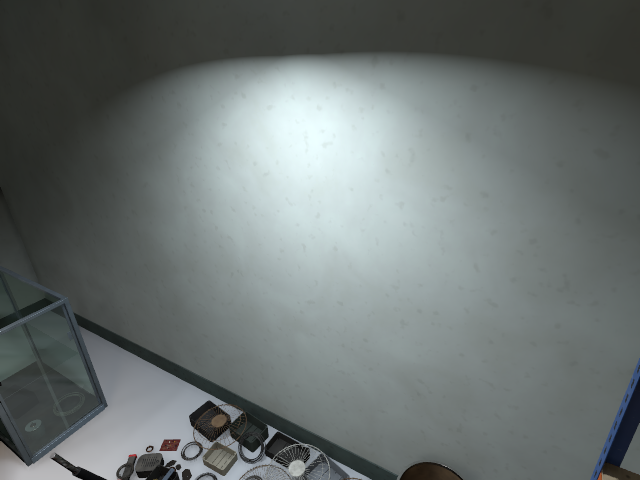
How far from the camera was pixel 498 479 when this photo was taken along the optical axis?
1.749 meters

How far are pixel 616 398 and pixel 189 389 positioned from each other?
2.570 metres

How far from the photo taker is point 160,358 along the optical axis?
3.017 metres

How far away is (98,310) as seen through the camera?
10.792ft

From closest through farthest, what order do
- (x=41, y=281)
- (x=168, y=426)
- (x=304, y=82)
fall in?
1. (x=304, y=82)
2. (x=168, y=426)
3. (x=41, y=281)

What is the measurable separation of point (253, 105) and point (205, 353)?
1744 millimetres

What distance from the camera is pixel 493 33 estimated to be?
1.118 m

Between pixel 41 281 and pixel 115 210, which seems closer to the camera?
pixel 115 210

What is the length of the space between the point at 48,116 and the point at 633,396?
123.63 inches

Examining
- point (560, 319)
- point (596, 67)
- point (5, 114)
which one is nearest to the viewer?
point (596, 67)

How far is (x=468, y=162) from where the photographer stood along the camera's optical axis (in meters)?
1.290

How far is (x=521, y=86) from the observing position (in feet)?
3.716

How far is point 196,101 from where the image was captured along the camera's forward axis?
1806mm

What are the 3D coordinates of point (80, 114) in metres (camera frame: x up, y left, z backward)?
(0.746, 1.425, -2.323)

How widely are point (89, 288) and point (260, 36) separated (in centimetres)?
266.2

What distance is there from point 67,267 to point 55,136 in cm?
121.6

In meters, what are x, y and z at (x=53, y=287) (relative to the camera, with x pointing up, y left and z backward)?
(-0.439, 2.464, -3.612)

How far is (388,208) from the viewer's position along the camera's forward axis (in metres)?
1.508

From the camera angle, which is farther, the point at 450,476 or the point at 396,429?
the point at 396,429

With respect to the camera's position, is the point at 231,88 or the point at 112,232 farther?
the point at 112,232

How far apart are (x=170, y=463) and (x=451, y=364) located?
1.816 meters

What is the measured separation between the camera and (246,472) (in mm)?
2282

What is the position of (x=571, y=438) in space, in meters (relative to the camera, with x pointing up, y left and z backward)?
(-0.755, -0.956, -1.485)
